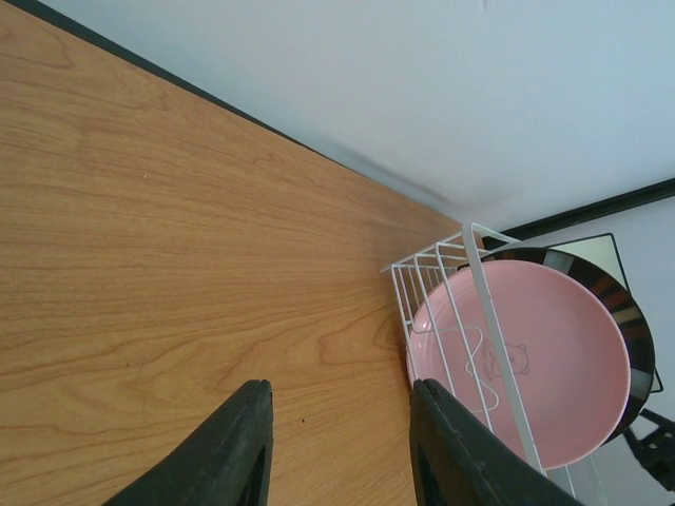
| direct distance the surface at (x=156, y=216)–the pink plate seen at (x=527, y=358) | 37 centimeters |
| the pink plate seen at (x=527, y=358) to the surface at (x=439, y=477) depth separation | 34 centimeters |
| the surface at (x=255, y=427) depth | 8 centimeters |
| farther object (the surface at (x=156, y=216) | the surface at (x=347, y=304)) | the surface at (x=347, y=304) |
